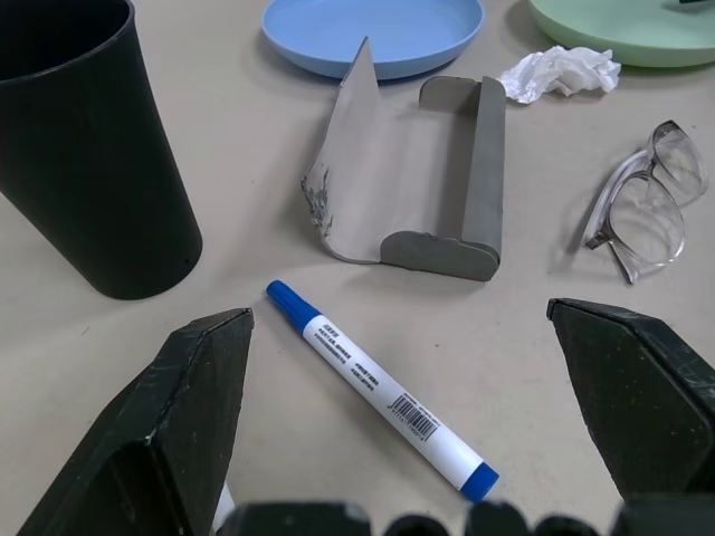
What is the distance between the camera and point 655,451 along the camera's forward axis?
0.222 ft

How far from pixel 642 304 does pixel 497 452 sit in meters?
0.10

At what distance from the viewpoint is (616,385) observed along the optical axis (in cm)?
7.8

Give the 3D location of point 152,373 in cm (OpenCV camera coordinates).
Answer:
(-3.1, 1.6, 6.7)

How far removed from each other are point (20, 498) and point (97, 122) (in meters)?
0.12

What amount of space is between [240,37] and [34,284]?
244 mm

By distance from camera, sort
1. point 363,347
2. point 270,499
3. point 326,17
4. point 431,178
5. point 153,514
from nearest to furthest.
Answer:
point 153,514 → point 270,499 → point 363,347 → point 431,178 → point 326,17

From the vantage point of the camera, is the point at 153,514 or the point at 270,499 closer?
the point at 153,514

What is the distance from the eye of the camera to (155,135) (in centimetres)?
15.7

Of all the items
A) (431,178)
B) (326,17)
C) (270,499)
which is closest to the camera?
(270,499)

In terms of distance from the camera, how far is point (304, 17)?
35.9cm

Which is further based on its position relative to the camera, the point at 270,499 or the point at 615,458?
the point at 270,499

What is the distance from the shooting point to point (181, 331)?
0.257ft

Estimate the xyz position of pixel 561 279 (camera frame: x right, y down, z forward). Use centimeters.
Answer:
(8.9, 0.4, 19.3)

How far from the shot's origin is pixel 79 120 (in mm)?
127

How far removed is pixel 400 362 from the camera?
170mm

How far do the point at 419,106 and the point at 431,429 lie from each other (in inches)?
8.03

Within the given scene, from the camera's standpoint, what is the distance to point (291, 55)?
30.0 cm

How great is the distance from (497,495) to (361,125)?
0.18 metres

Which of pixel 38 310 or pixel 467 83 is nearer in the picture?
pixel 38 310

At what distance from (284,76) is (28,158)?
214mm

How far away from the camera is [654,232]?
8.29 inches

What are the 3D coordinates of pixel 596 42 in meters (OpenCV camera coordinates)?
(0.160, -0.153, 0.292)
